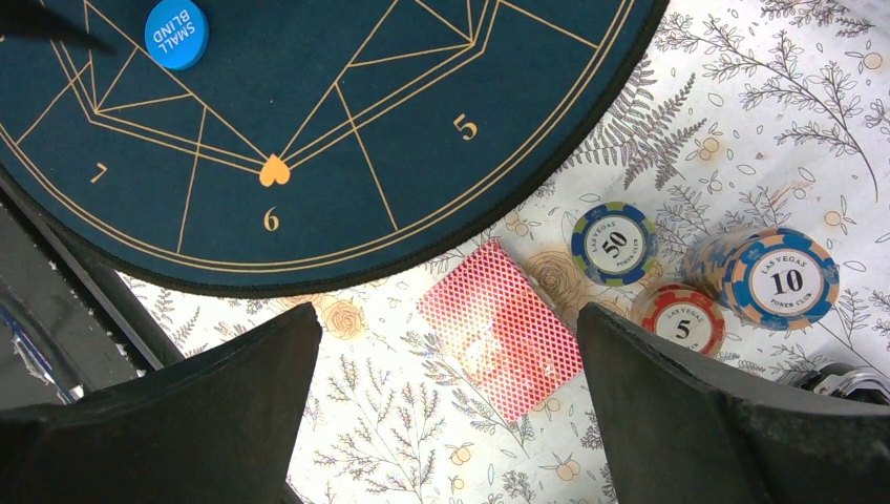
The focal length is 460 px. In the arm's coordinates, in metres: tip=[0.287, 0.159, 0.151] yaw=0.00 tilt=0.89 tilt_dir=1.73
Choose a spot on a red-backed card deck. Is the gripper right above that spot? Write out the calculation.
Red-backed card deck: pixel (511, 343)
Going straight down, the gripper lands at: (489, 288)
Offset right in the picture: about 0.014 m
Offset up in the picture: about -0.033 m
Picture right, in the arm's axes = (cos(yaw), sin(yaw)) = (cos(0.00), sin(0.00)) = (1.000, 0.000)
Picture up, in the arm's axes = (-sin(yaw), cos(yaw)) = (0.000, 1.000)
Move = offset right * picture right + offset up * picture up = 0.014 * (1.000, 0.000) + (-0.033) * (0.000, 1.000) = (0.014, -0.033) m
New position = tip + move = (0.287, 0.159) + (0.014, -0.033) = (0.301, 0.126) m
Distance to move = sqrt(0.014^2 + (-0.033)^2) = 0.036 m
Lined up (within 0.02 m)? 0.036 >= 0.02, so no
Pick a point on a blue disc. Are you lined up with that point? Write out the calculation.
Blue disc: pixel (177, 32)
Going straight down, the gripper lands at: (489, 288)
Offset right in the picture: about -0.222 m
Offset up in the picture: about 0.180 m
Picture right, in the arm's axes = (cos(yaw), sin(yaw)) = (cos(0.00), sin(0.00)) = (1.000, 0.000)
Picture up, in the arm's axes = (-sin(yaw), cos(yaw)) = (0.000, 1.000)
Move = offset right * picture right + offset up * picture up = -0.222 * (1.000, 0.000) + 0.180 * (0.000, 1.000) = (-0.222, 0.180) m
New position = tip + move = (0.287, 0.159) + (-0.222, 0.180) = (0.065, 0.339) m
Distance to move = sqrt((-0.222)^2 + 0.180^2) = 0.286 m
Lined up (within 0.02 m)? 0.286 >= 0.02, so no
